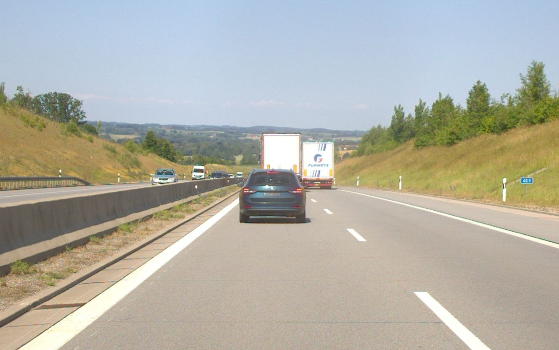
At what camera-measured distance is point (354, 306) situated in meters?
15.5

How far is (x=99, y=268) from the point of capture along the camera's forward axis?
2079 cm

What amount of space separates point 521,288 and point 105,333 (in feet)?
22.8

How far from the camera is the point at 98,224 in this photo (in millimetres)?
27259

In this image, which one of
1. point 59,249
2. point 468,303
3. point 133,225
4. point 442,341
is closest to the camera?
point 442,341

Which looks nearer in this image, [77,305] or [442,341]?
[442,341]

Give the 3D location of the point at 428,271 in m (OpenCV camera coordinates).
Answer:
(2.14, 1.37, 20.58)

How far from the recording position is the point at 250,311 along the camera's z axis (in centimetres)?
1498

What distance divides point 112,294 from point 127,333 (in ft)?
12.6

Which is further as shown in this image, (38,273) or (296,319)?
(38,273)

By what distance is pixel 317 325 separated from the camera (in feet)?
45.1

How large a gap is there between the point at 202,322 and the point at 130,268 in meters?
7.66

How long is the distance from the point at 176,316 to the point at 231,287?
329cm

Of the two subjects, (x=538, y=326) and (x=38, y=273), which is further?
(x=38, y=273)

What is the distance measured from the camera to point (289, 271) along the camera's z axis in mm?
20478

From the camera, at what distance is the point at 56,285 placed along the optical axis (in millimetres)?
17766

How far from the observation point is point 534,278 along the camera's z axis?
19.7m

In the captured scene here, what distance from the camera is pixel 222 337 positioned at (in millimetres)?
12689

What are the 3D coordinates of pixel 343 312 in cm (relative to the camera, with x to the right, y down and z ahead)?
(67, 142, 1496)

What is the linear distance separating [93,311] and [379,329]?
129 inches

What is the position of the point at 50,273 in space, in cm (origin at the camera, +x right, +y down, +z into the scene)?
(-307, 131, 1925)

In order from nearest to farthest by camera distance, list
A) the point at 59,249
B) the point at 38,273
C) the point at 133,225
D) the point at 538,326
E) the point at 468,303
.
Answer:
1. the point at 538,326
2. the point at 468,303
3. the point at 38,273
4. the point at 59,249
5. the point at 133,225

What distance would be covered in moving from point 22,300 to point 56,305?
0.49m
